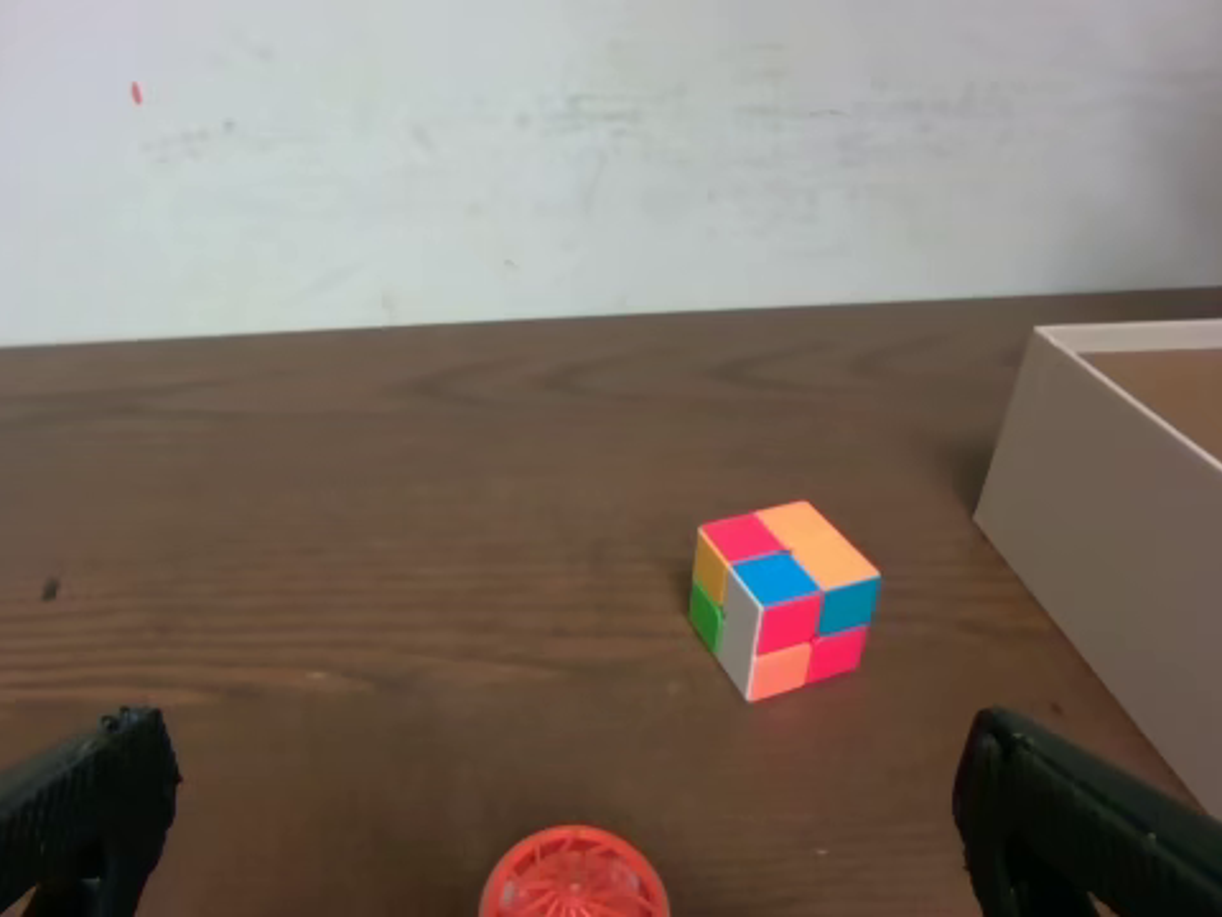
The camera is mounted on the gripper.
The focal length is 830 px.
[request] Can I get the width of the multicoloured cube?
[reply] 7.3 centimeters
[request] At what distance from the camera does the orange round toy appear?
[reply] 22.9 centimeters
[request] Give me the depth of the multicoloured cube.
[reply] 29.1 centimeters
